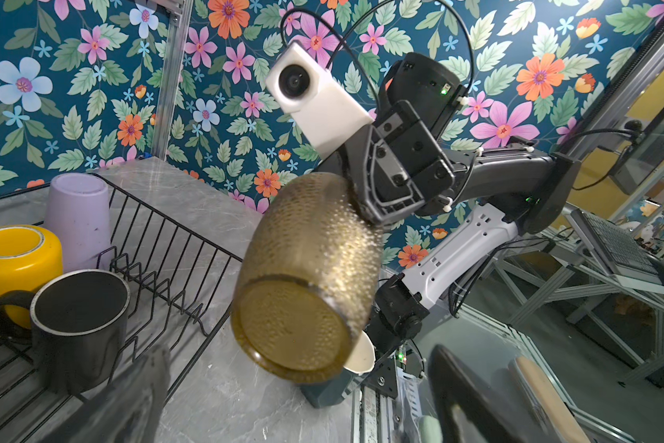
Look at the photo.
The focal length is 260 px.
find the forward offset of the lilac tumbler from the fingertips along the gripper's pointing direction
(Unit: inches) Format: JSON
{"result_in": 9.8}
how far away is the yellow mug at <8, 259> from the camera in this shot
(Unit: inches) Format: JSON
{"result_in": 10.6}
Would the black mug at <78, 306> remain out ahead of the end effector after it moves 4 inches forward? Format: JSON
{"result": true}
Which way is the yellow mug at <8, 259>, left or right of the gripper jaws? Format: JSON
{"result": "left"}
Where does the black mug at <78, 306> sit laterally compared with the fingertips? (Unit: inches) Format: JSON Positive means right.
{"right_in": -8.7}
